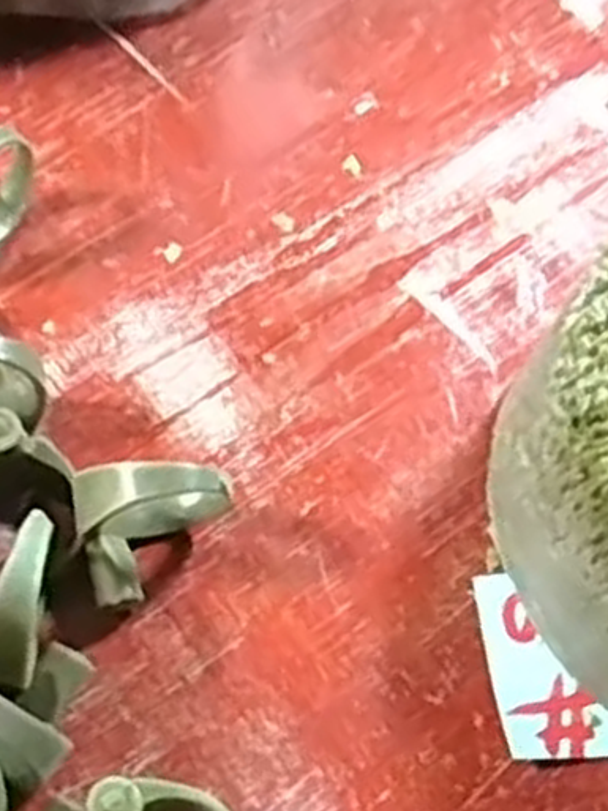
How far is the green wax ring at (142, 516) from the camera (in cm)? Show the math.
Edge pixels: (72, 506), (231, 506)
Real span ~ 2.9 cm
Span in the image = 231 - 72 = 159 px
Focal length ~ 1150 px
Depth = focal length * real span / span in the image = 1150 * 2.9 / 159 = 21.0 cm
